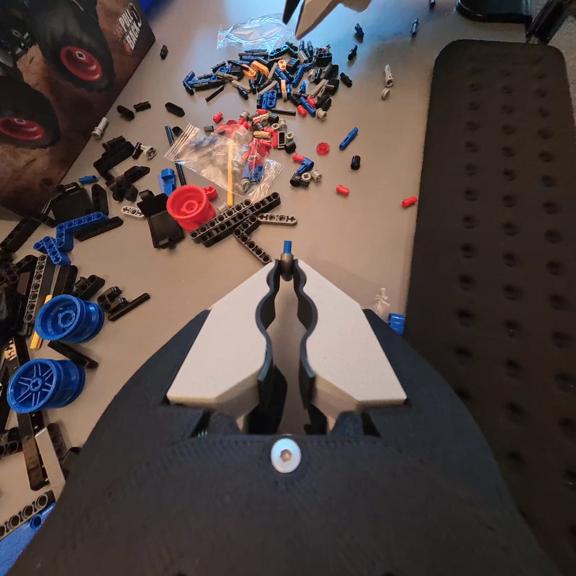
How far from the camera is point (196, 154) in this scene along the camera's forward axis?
0.20m

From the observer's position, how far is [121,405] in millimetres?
62

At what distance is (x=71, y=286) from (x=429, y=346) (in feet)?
0.83

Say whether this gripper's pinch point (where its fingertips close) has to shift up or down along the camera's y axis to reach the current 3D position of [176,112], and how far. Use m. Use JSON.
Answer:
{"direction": "up", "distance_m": 0.157}

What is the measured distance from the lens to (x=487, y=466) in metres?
0.05

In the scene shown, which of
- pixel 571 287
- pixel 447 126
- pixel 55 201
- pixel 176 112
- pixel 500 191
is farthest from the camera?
pixel 176 112

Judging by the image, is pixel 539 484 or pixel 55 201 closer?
pixel 539 484

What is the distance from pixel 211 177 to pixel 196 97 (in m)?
0.12

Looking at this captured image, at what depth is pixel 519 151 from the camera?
6.70 inches

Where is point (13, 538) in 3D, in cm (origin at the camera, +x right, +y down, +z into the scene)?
(-14.8, 13.5, 13.1)

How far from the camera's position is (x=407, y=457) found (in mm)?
49

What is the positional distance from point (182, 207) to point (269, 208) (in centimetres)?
6.7

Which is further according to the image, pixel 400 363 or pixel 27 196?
pixel 27 196

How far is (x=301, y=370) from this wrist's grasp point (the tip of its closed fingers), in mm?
86

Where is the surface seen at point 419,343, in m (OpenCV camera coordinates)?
(0.075, 0.032, 0.139)

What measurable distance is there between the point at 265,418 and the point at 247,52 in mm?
349

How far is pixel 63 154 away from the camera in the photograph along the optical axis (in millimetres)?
222

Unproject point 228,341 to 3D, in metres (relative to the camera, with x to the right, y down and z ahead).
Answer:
(-0.020, 0.018, 0.080)

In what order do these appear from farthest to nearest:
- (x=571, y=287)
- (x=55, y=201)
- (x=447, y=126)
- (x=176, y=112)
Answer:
(x=176, y=112), (x=55, y=201), (x=447, y=126), (x=571, y=287)

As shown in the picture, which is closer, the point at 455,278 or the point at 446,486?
the point at 446,486

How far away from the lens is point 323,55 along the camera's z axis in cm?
24.1

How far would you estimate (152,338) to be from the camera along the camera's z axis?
169mm

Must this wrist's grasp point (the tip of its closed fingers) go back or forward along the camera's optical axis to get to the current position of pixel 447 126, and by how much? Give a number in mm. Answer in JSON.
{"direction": "forward", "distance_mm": 35}

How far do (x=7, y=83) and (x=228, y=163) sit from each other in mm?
164

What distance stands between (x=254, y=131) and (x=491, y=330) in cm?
23.7

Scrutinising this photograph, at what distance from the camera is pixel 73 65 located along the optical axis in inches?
8.45

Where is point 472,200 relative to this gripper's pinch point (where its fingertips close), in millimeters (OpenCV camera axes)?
(123, -43, 10)
